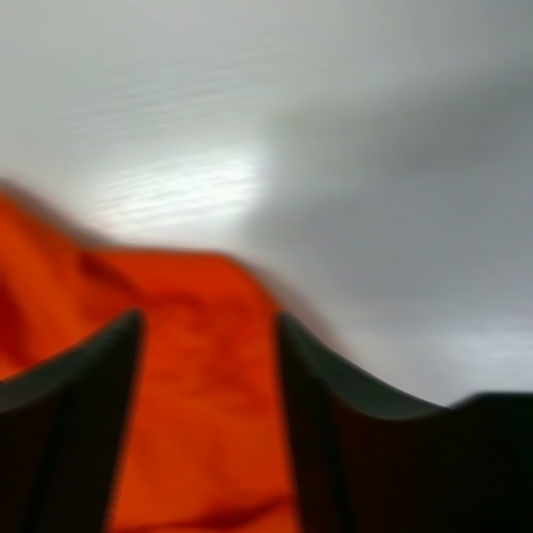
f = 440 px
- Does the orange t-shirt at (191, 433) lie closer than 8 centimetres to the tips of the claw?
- no
